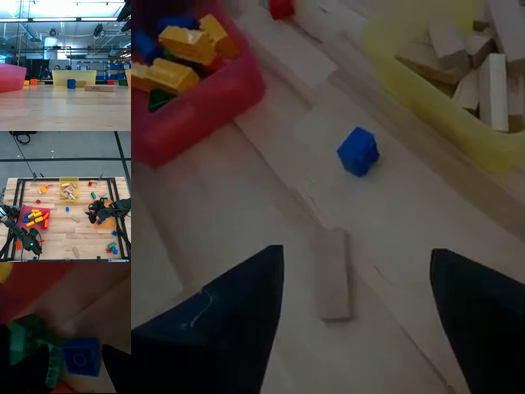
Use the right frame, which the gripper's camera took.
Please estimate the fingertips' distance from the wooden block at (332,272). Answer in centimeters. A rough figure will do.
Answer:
approximately 19 cm
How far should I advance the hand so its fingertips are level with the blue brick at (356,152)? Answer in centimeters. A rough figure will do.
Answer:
approximately 22 cm
